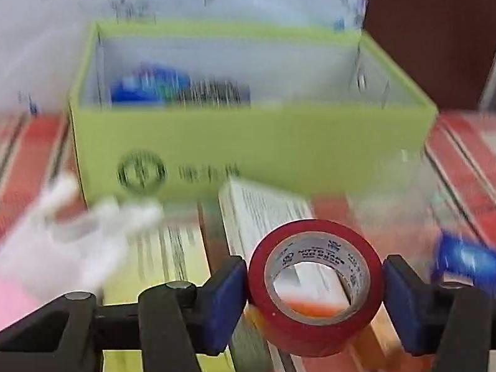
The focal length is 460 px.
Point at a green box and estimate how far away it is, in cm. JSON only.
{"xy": [333, 112], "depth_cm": 33.7}
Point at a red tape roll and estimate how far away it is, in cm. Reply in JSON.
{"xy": [329, 244], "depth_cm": 15.0}
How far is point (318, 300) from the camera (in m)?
0.267
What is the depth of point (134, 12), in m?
0.399
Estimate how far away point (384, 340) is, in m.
0.251
